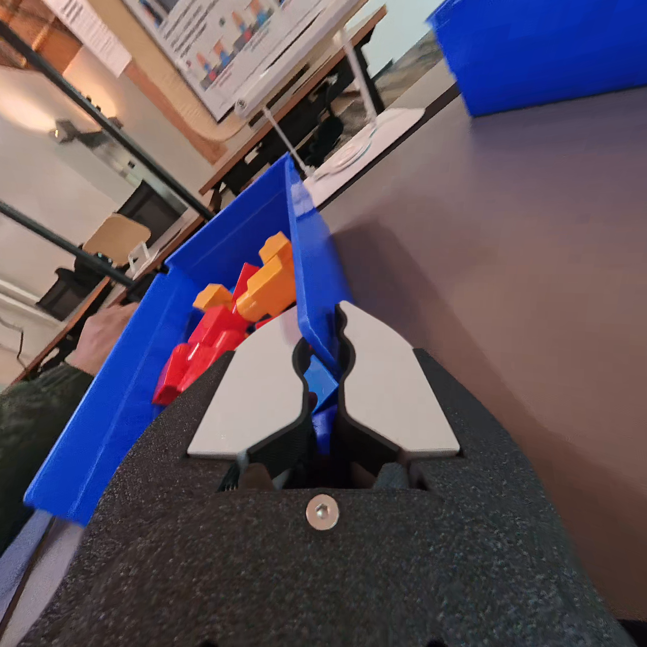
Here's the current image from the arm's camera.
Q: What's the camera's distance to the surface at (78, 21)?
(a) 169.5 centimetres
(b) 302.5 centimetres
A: a
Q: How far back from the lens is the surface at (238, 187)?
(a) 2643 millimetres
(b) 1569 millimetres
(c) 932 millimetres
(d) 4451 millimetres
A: b
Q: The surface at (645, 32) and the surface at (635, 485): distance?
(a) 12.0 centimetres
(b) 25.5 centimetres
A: b
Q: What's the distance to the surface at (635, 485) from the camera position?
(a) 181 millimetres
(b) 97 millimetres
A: b
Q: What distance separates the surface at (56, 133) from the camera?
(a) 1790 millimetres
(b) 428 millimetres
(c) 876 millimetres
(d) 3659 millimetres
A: d
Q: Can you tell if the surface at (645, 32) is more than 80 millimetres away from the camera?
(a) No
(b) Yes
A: b
